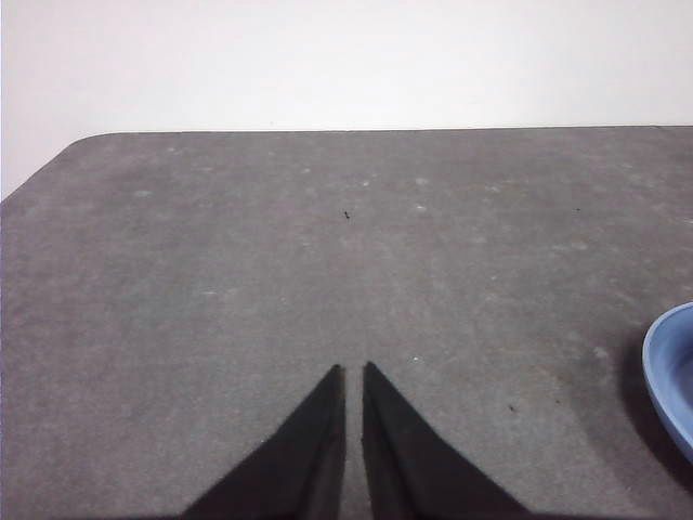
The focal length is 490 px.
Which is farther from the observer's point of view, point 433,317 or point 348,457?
point 433,317

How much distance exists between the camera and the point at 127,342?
1.042 feet

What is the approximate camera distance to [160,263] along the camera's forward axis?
40.0 cm

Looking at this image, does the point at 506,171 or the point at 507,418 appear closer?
the point at 507,418

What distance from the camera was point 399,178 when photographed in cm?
56.8

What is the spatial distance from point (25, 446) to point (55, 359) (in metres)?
0.067

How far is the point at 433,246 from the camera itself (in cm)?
43.4

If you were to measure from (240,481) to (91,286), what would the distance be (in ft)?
1.140

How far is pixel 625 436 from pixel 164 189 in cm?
46.9

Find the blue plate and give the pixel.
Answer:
(671,375)

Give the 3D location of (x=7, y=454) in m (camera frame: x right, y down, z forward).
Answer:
(-0.174, 0.097, 0.245)

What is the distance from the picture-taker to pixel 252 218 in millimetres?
473

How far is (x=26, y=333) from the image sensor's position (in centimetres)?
32.4

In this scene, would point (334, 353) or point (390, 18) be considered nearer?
point (334, 353)

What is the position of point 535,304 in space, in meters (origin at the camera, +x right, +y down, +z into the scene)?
(0.133, 0.033, 0.362)

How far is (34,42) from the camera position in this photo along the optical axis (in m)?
0.612

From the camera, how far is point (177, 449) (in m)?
0.251

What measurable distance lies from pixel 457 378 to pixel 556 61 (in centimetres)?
58.7
